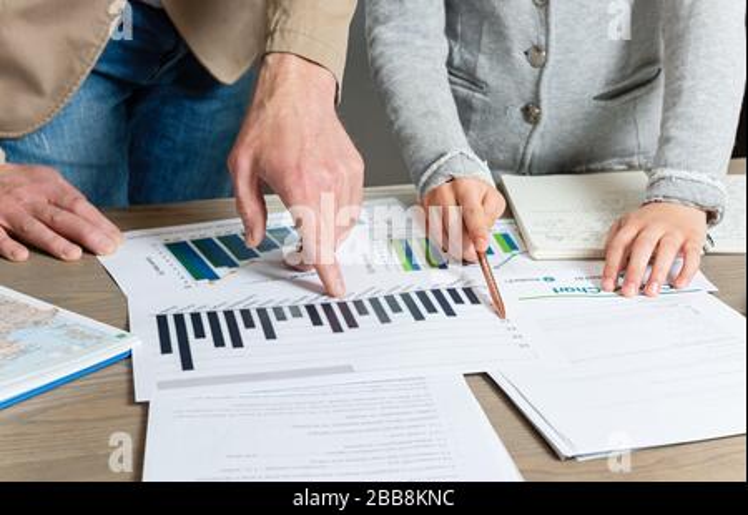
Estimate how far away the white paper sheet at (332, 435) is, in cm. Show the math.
Edges: (147, 427), (493, 427)
Physical size ≈ 22.1 cm
Size in pixels = 493 - 147 = 346 px
Focal length ≈ 860 px
Distance from the camera = focal length * physical size / size in pixels = 860 * 22.1 / 346 = 54.9 cm
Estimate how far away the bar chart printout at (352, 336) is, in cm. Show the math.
Edges: (132, 357), (512, 324)
Physical size ≈ 29.7 cm
Size in pixels = sqrt((512 - 132)^2 + (357 - 324)^2) = 381 px
Distance from the camera = focal length * physical size / size in pixels = 860 * 29.7 / 381 = 67.0 cm
